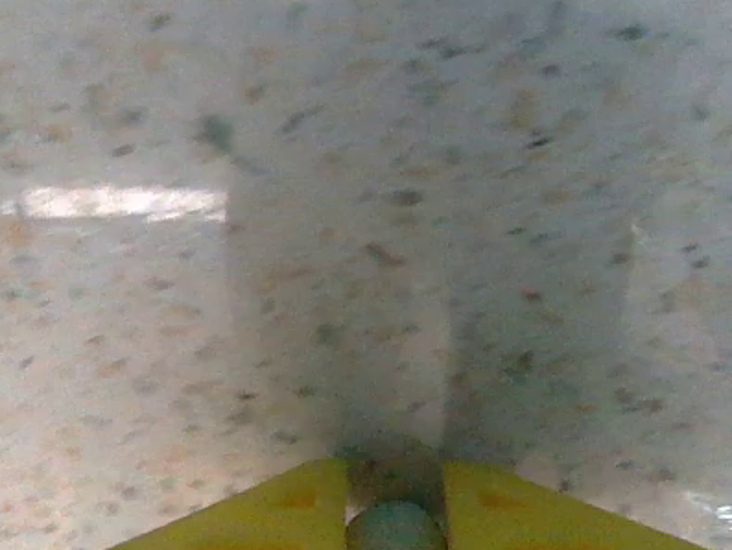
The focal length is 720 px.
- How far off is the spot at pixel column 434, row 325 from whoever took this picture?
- From the lens, the spot at pixel column 434, row 325 is about 8 cm away.
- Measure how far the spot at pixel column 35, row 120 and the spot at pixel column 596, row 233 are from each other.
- A straight line from the spot at pixel column 35, row 120 to the spot at pixel column 596, row 233 would be 6 cm long.
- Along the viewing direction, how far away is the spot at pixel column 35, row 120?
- The distance between the lens and the spot at pixel column 35, row 120 is 7 cm.
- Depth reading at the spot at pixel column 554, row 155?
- The spot at pixel column 554, row 155 appears at a camera distance of 7 cm.
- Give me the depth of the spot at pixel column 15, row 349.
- The depth of the spot at pixel column 15, row 349 is 9 cm.
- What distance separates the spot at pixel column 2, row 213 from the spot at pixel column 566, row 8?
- Between the spot at pixel column 2, row 213 and the spot at pixel column 566, row 8, the distance is 6 cm.
